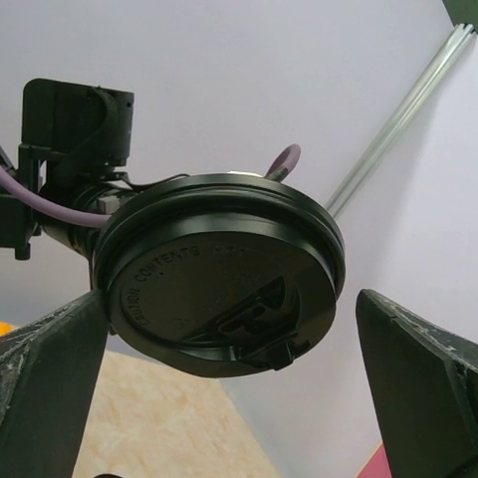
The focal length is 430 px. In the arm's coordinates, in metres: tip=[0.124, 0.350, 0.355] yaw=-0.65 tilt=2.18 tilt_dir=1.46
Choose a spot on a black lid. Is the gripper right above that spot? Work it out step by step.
Black lid: pixel (218, 256)
Going straight down, the gripper lands at: (232, 301)
Gap right in the picture ~ -0.014 m
Gap up in the picture ~ -0.012 m (measured parallel to the ground, though from here the point appears above the landing spot)
Picture right, in the arm's axes = (cos(yaw), sin(yaw)) = (cos(-0.65), sin(-0.65)) = (0.796, -0.605)
Picture up, in the arm's axes = (-sin(yaw), cos(yaw)) = (0.605, 0.796)
Move = gap right * picture right + gap up * picture up = -0.014 * (0.796, -0.605) + (-0.012) * (0.605, 0.796) = (-0.018, -0.001) m
Target = tip + move = (0.124, 0.350) + (-0.018, -0.001) = (0.106, 0.349) m
Length of the move = sqrt((-0.018)**2 + (-0.001)**2) = 0.018 m
Lined up (within 0.02 m)? 0.018 < 0.02, so yes
